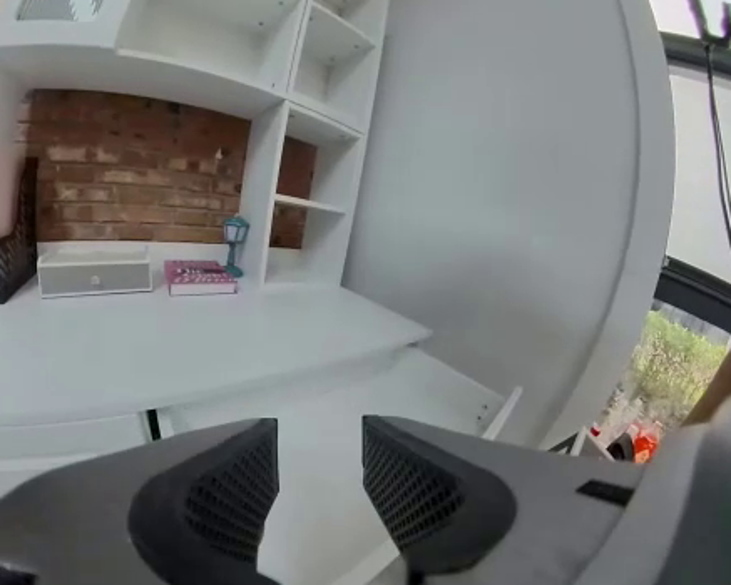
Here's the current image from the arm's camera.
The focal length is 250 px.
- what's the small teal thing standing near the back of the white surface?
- it looks like a little lantern shaped like a street lamp.
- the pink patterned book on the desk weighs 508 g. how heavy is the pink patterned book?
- 508 g
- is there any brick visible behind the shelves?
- yes, there's a reddish-brown brick pattern behind them.
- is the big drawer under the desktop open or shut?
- it's open
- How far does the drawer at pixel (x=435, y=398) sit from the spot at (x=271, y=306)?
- 41.7 centimetres
